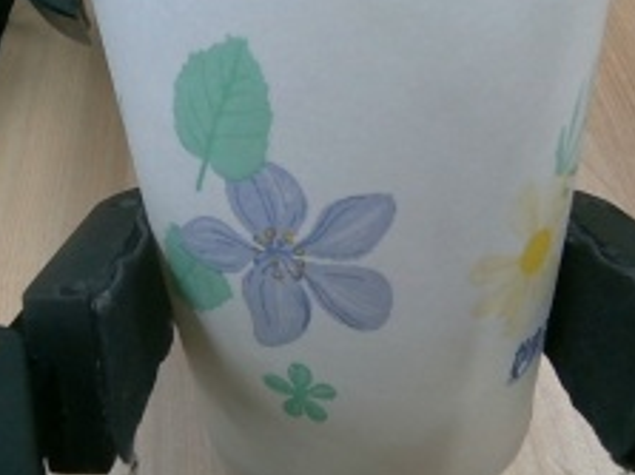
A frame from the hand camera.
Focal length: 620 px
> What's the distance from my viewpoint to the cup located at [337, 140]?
approximately 58 mm
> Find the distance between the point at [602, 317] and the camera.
approximately 78 mm
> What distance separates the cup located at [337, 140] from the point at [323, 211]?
approximately 8 mm
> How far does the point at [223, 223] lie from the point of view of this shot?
approximately 67 mm
